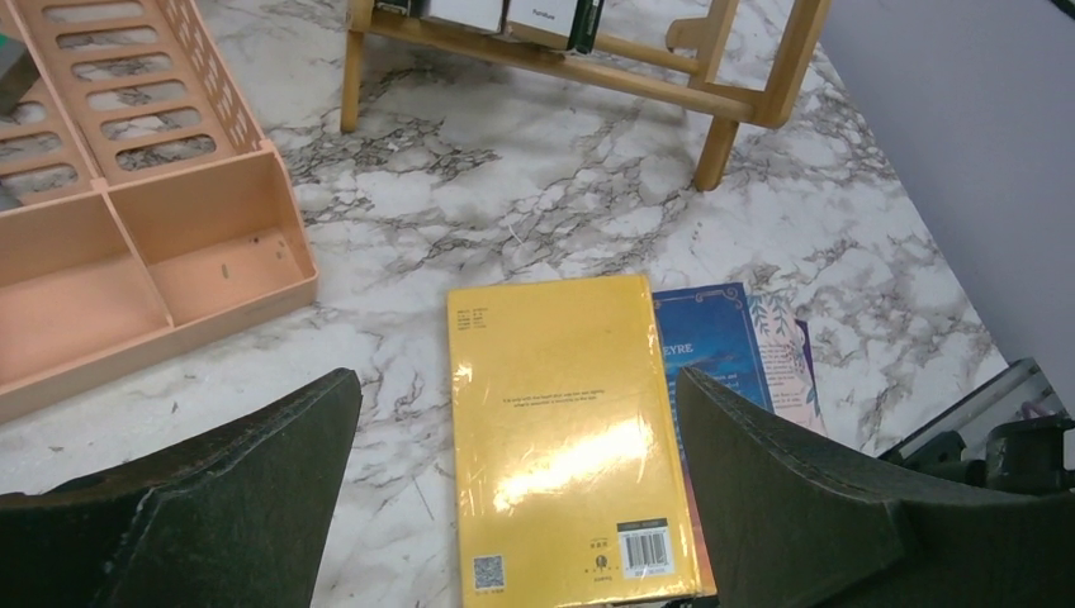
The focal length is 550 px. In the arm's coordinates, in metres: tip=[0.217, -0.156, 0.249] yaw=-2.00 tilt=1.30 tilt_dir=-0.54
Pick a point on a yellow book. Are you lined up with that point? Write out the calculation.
Yellow book: at (576, 537)
Going straight down, the gripper lands at: (389, 477)
Offset right in the picture ~ 0.113 m
Offset up in the picture ~ -0.036 m
Picture right, in the arm's axes = (cos(yaw), sin(yaw)) = (cos(-2.00), sin(-2.00)) = (-0.416, -0.909)
Picture up, in the arm's axes = (-sin(yaw), cos(yaw)) = (0.909, -0.416)
Move = offset right * picture right + offset up * picture up = 0.113 * (-0.416, -0.909) + (-0.036) * (0.909, -0.416) = (-0.080, -0.088) m
Goal = tip + move = (0.217, -0.156) + (-0.080, -0.088) = (0.137, -0.244) m
Length of the move = sqrt((-0.080)**2 + (-0.088)**2) = 0.119 m
Lined up (within 0.02 m)? 0.119 >= 0.02, so no
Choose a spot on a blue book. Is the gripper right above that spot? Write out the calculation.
Blue book: at (704, 313)
Going straight down, the gripper lands at: (389, 477)
Offset right in the picture ~ 0.208 m
Offset up in the picture ~ 0.119 m
Picture right, in the arm's axes = (cos(yaw), sin(yaw)) = (cos(-2.00), sin(-2.00)) = (-0.416, -0.909)
Picture up, in the arm's axes = (-sin(yaw), cos(yaw)) = (0.909, -0.416)
Move = offset right * picture right + offset up * picture up = 0.208 * (-0.416, -0.909) + 0.119 * (0.909, -0.416) = (0.022, -0.239) m
Goal = tip + move = (0.217, -0.156) + (0.022, -0.239) = (0.239, -0.395) m
Length of the move = sqrt(0.022**2 + (-0.239)**2) = 0.240 m
Lined up (within 0.02 m)? 0.240 >= 0.02, so no
